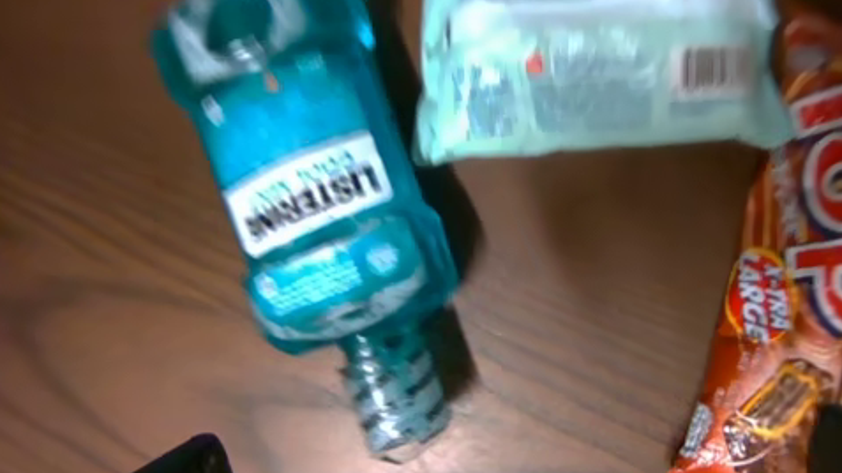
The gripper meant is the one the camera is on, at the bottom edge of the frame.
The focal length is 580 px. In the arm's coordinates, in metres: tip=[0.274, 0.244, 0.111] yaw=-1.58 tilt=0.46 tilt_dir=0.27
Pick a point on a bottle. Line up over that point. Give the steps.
Bottle: at (262, 43)
Spot straight below the gripper: (545, 359)
Error right in the image ≈ -0.092 m
Error up in the image ≈ 0.107 m
Image right, in the arm's axes = (cos(yaw), sin(yaw)) = (cos(-1.58), sin(-1.58)) = (-0.009, -1.000)
Image up, in the arm's axes = (-sin(yaw), cos(yaw)) = (1.000, -0.009)
Move = error right × image right + error up × image up = -0.092 × (-0.009, -1.000) + 0.107 × (1.000, -0.009) = (0.108, 0.091) m
Goal = tip + move = (0.274, 0.244) + (0.108, 0.091) = (0.382, 0.335) m
Distance to move = √(0.108² + 0.091²) = 0.141 m
Lined up already (within 0.02 m)? 0.141 ≥ 0.02, so no
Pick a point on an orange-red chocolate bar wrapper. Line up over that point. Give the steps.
Orange-red chocolate bar wrapper: at (821, 193)
Spot straight below the gripper: (545, 359)
Error right in the image ≈ 0.089 m
Error up in the image ≈ 0.059 m
Image right, in the arm's axes = (cos(yaw), sin(yaw)) = (cos(-1.58), sin(-1.58)) = (-0.009, -1.000)
Image up, in the arm's axes = (-sin(yaw), cos(yaw)) = (1.000, -0.009)
Move = error right × image right + error up × image up = 0.089 × (-0.009, -1.000) + 0.059 × (1.000, -0.009) = (0.058, -0.090) m
Goal = tip + move = (0.274, 0.244) + (0.058, -0.090) = (0.332, 0.154) m
Distance to move = √(0.058² + (-0.090)²) = 0.107 m
Lined up already (within 0.02 m)? 0.107 ≥ 0.02, so no
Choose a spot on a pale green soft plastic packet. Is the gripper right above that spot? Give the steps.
Pale green soft plastic packet: at (595, 48)
Spot straight below the gripper: (545, 359)
Error right in the image ≈ 0.017 m
Error up in the image ≈ 0.104 m
Image right, in the arm's axes = (cos(yaw), sin(yaw)) = (cos(-1.58), sin(-1.58)) = (-0.009, -1.000)
Image up, in the arm's axes = (-sin(yaw), cos(yaw)) = (1.000, -0.009)
Move = error right × image right + error up × image up = 0.017 × (-0.009, -1.000) + 0.104 × (1.000, -0.009) = (0.104, -0.018) m
Goal = tip + move = (0.274, 0.244) + (0.104, -0.018) = (0.378, 0.226) m
Distance to move = √(0.104² + (-0.018)²) = 0.106 m
Lined up (within 0.02 m)? 0.106 ≥ 0.02, so no
